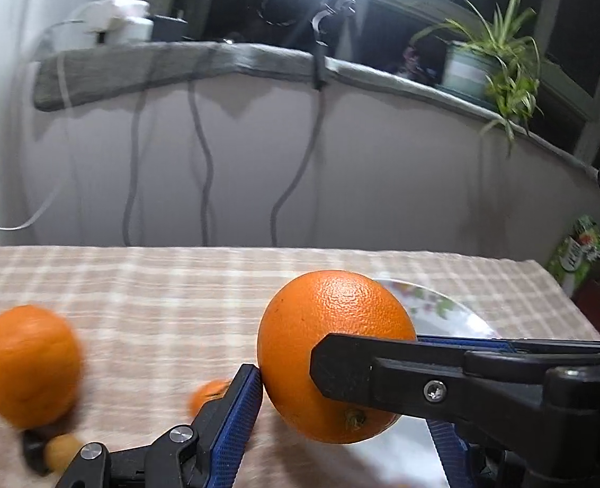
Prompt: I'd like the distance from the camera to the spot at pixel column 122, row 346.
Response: Roughly 196 mm.

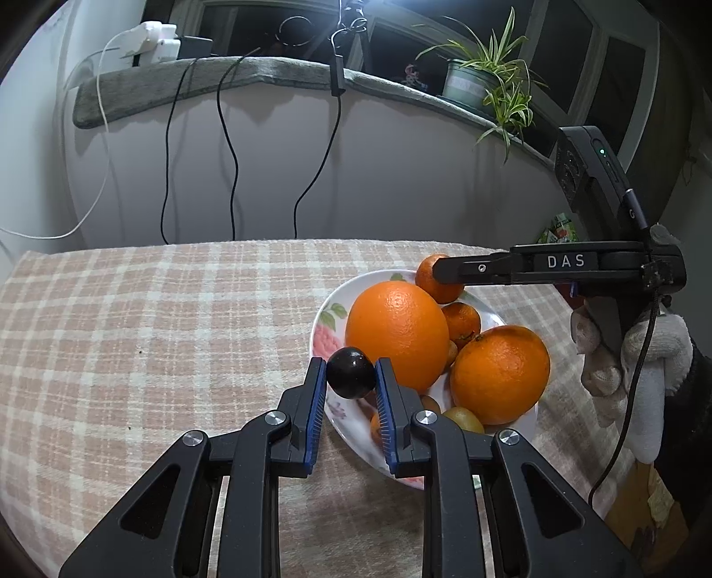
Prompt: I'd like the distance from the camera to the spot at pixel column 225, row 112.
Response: Roughly 296 mm.

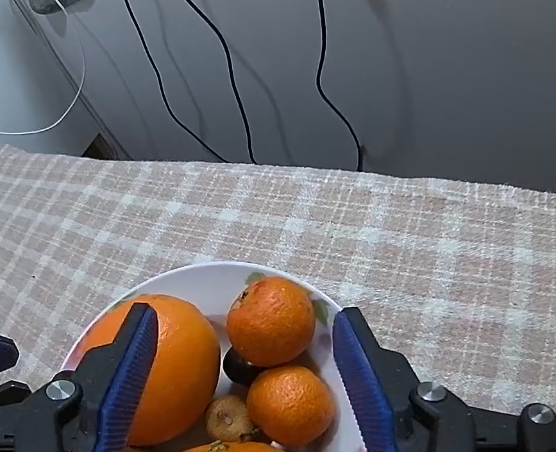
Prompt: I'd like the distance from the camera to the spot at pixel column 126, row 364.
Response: Roughly 90 mm.

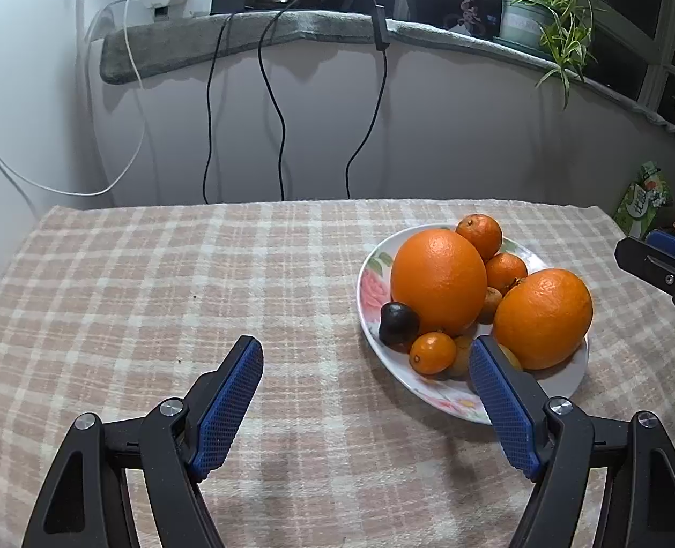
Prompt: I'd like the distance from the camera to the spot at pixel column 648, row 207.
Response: Roughly 534 mm.

